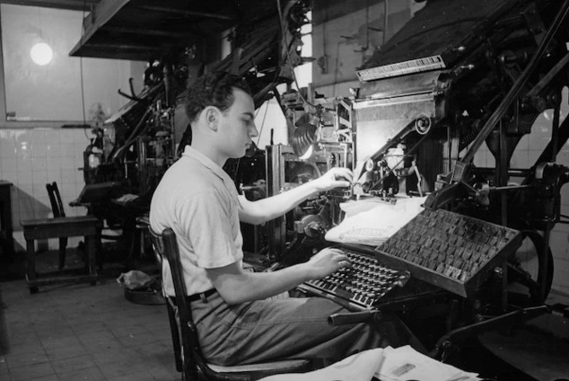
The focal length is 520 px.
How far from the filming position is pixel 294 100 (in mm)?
3171

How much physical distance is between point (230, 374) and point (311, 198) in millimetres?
1197

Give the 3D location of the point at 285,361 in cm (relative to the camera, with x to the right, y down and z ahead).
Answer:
(0, 61, 188)

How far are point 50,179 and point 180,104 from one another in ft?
12.4

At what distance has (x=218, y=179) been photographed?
1.89 m

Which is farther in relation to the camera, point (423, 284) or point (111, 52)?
point (111, 52)

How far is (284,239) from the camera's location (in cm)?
295

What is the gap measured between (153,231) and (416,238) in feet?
3.20

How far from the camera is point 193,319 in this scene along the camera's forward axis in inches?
73.5

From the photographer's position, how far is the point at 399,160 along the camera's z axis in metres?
2.53

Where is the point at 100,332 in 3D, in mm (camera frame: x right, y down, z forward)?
(-1428, 1102, 4060)

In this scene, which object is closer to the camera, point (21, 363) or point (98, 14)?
point (21, 363)

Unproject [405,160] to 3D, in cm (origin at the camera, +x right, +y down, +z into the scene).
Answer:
(59, -15, 257)

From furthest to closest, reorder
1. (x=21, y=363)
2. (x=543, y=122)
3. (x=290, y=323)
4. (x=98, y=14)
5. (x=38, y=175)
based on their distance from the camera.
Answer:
1. (x=38, y=175)
2. (x=98, y=14)
3. (x=543, y=122)
4. (x=21, y=363)
5. (x=290, y=323)

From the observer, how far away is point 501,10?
8.04 feet

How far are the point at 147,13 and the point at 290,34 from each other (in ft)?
8.33

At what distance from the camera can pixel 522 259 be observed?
4496 millimetres

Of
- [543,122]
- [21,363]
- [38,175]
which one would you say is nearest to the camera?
[21,363]

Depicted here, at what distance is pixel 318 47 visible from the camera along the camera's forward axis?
552cm

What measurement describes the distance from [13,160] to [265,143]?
13.6ft

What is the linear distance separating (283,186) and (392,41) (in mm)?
1033

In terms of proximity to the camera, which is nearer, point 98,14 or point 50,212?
point 98,14

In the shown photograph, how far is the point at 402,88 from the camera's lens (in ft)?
8.34
